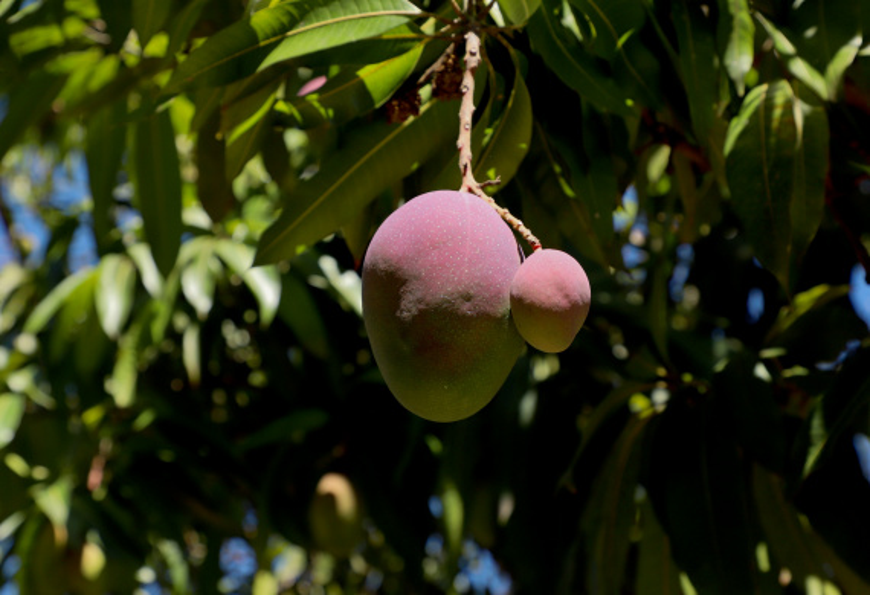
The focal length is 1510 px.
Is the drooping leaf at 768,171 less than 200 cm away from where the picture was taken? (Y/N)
Y
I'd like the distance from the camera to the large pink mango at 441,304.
Measured from the camera, the large pink mango at 441,304 is 69.2 cm away.
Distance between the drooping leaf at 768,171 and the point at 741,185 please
The straight-line distance between the drooping leaf at 768,171 and the point at 741,185 is 1.8 cm.
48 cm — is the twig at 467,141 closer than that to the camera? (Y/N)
N
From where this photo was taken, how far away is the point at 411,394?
The point at 411,394 has a depth from the camera of 71.0 cm.
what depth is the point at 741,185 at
The camera sees the point at 741,185 at a depth of 91.6 cm.
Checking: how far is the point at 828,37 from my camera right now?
From where the picture was taken, the point at 828,37 is about 91.6 cm away.
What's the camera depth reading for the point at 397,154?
The distance between the lens and the point at 397,154 is 94.3 cm.
